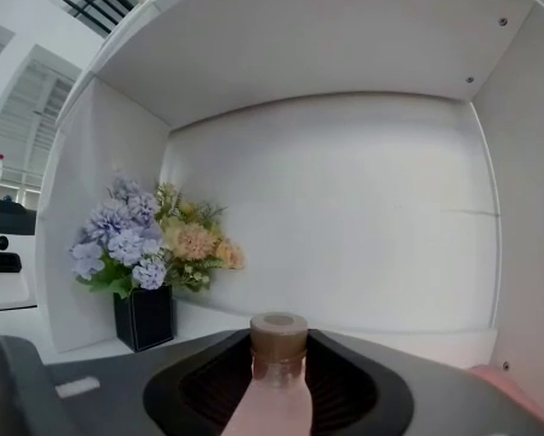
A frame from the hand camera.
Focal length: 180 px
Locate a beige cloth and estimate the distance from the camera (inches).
no beige cloth in view
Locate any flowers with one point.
148,257
